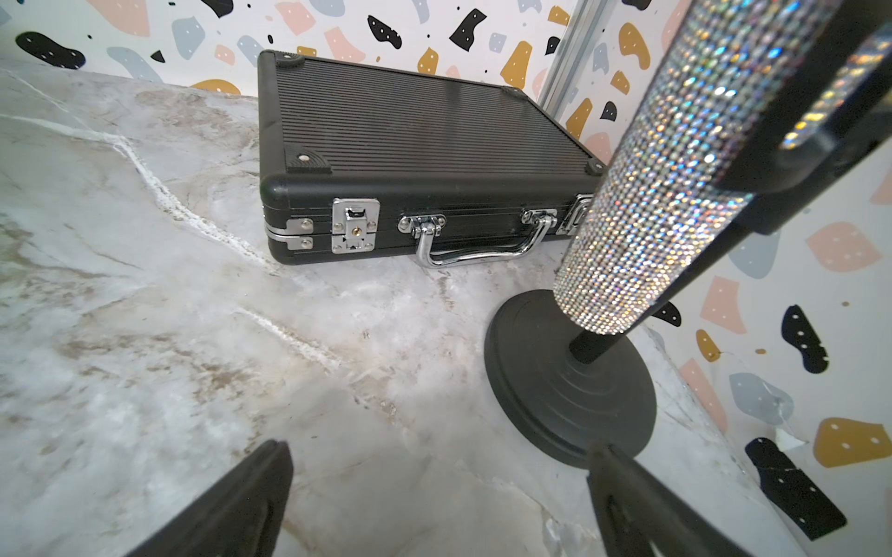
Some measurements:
Q: sideways and vertical correction to aim the gripper at the black case located at (424, 139)? (Unit: inches) A rough figure will do. Don't use digits.
A: one inch left / three inches up
Q: Is the chrome latch located at (354, 225) further left than the gripper is? True or false?
A: true
Q: How far forward, along the gripper's axis, is the black case located at (424, 139) from the tips of the jaws? (Unit: inches) A rough figure will do. Don't use digits.
A: eight inches
Q: The rhinestone-covered microphone located at (652, 193) sits on which side of the fingers, left or right?
A: right
Q: In the picture from the camera on the wrist, what's the up/down difference between the rhinestone-covered microphone located at (652, 193) and the gripper's direction line? (Unit: inches) A rough figure will do. Don't use digits.
A: three inches up
Q: How deep is the chrome latch located at (354, 225) relative to the fingertips, in the gripper's pointing direction? (Unit: inches) A rough figure will do. Don't use digits.
A: five inches
